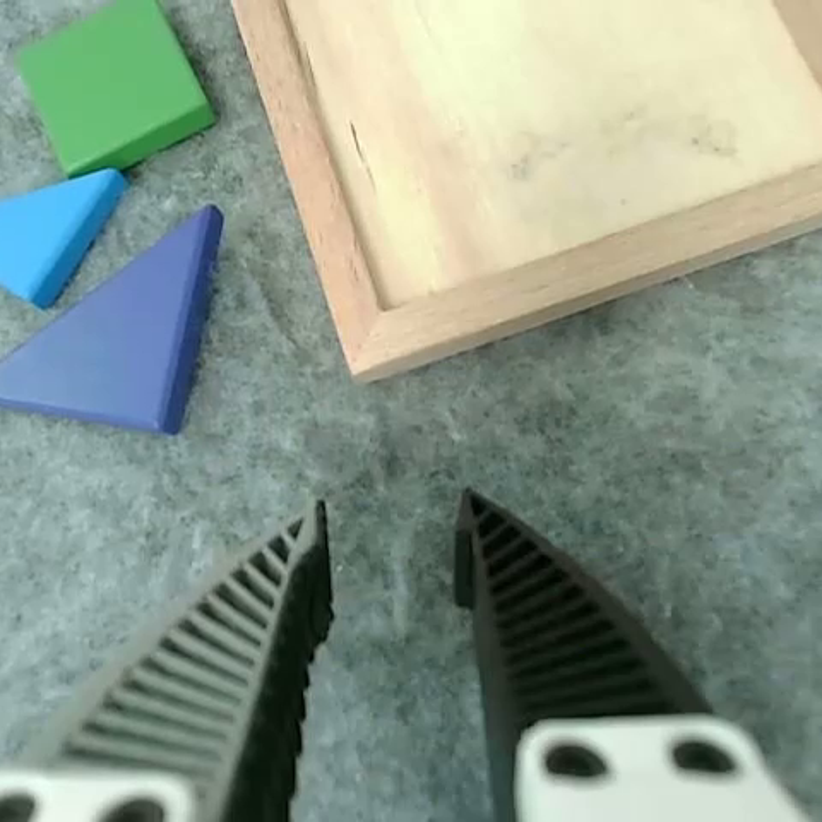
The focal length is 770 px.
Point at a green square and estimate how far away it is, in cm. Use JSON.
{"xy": [115, 86], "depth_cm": 15.9}
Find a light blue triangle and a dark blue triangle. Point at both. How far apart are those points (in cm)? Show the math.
Light blue triangle: at (24, 233), depth ≈ 15.8 cm
Dark blue triangle: at (112, 341), depth ≈ 15.1 cm
Difference in the image plane ≈ 3.0 cm
Depth difference = 15.8 - 15.1 = 0.7 cm
Distance = √(difference in the image plane² + depth difference²) = √(3.0² + 0.7²) = 3.1 cm
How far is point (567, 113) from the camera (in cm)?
14.9
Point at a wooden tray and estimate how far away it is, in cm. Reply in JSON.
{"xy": [360, 291], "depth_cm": 14.3}
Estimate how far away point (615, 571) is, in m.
0.136
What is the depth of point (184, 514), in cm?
14.9
